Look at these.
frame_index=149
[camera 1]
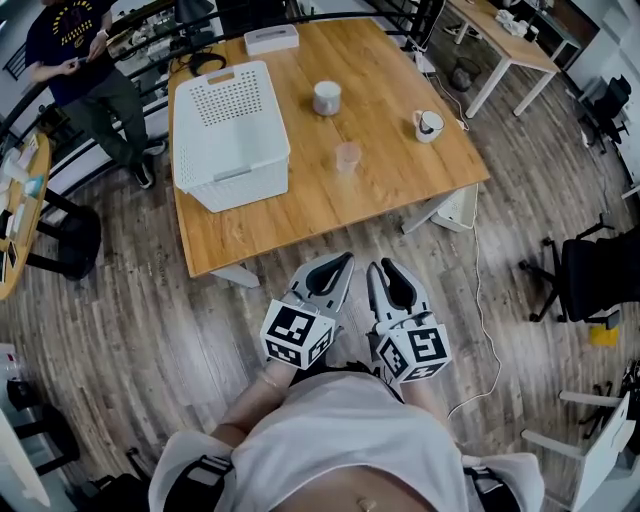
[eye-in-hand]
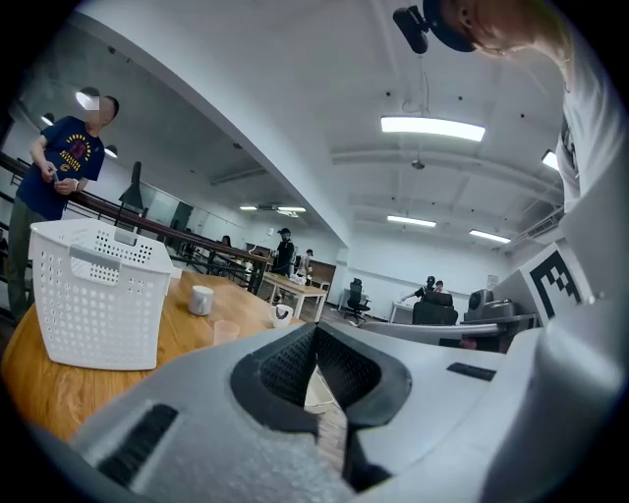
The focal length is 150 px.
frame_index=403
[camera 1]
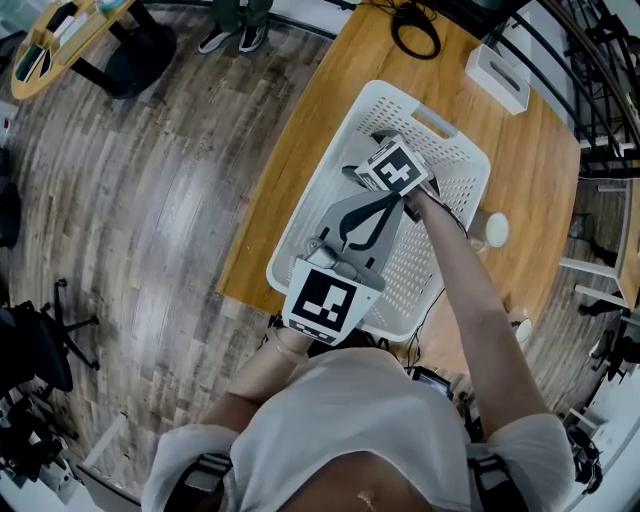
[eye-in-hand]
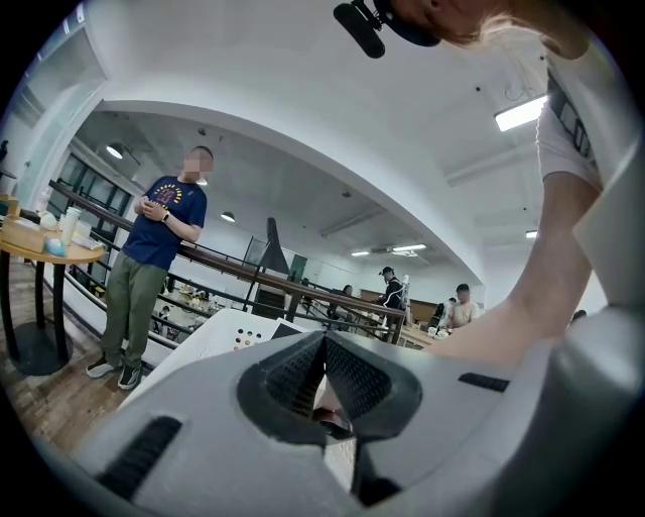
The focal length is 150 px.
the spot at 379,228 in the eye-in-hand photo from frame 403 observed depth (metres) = 4.92
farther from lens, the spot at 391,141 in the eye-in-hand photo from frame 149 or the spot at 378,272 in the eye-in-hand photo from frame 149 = spot at 378,272 in the eye-in-hand photo from frame 149
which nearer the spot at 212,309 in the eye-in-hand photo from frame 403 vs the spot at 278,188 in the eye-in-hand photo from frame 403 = spot at 278,188 in the eye-in-hand photo from frame 403
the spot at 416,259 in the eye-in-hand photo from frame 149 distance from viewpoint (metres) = 4.16
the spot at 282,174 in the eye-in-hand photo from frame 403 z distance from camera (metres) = 3.60
